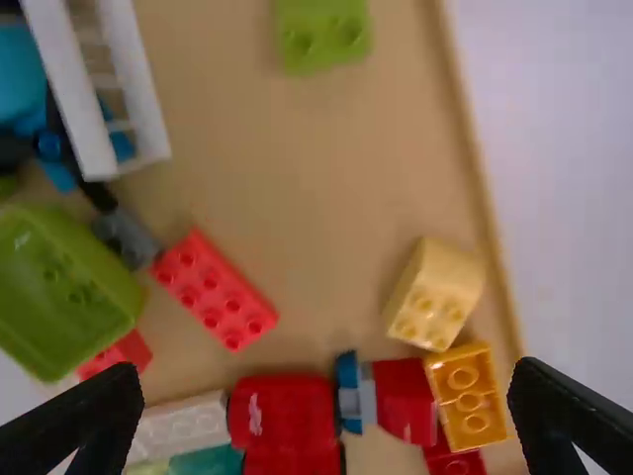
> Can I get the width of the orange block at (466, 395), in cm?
I'd estimate 3.1 centimetres.
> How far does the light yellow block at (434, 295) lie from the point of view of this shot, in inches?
Depth: 6.9 inches.
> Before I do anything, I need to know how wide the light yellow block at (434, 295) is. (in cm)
I'd put it at 3.7 centimetres.
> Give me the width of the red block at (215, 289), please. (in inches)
Probably around 1.3 inches.
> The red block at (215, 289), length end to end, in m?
Maybe 0.063 metres.
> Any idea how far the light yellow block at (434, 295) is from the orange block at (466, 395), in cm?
It's about 6.6 centimetres.
